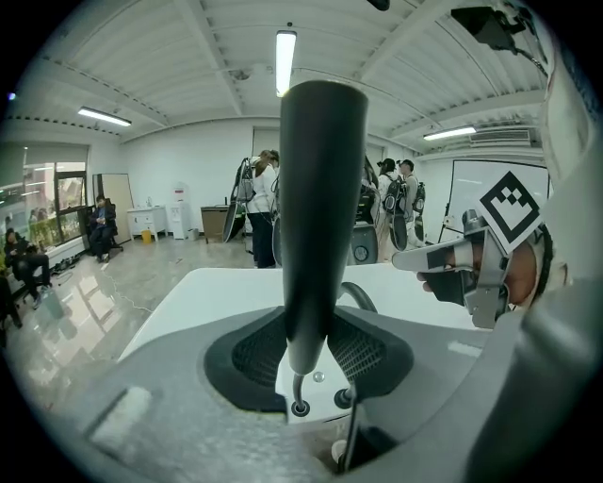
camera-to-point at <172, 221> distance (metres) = 2.5
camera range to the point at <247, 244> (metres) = 2.7
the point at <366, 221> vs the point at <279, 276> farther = point at <366, 221>
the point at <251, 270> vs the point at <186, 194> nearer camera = point at <251, 270>
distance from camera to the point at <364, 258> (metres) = 1.4
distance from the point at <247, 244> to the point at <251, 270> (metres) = 2.0
